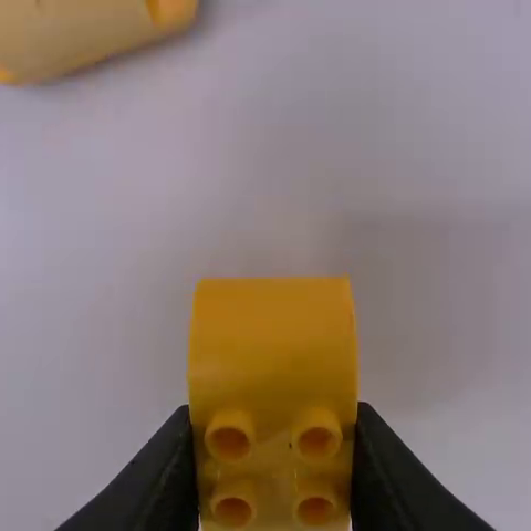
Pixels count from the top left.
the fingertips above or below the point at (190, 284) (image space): below
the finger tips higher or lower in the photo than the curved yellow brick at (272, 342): lower
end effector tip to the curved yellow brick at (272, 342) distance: 2.7cm
